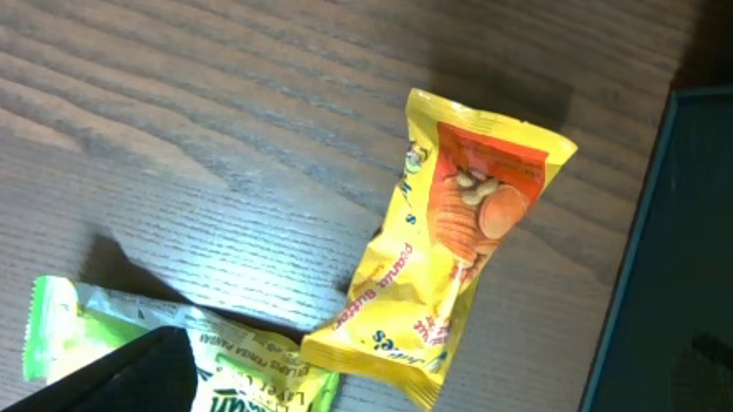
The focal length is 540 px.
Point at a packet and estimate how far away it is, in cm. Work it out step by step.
Location: (482, 165)
Endpoints: (382, 378), (496, 114)
Size in the image = √((496 - 382)² + (378 - 114)²) = 288 px
True size ≈ 10.8 cm
Depth = focal length × true size / size in the image = 540 × 10.8 / 288 = 20.2 cm
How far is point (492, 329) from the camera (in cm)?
23.6
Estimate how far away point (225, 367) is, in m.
0.21
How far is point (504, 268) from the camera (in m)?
0.23
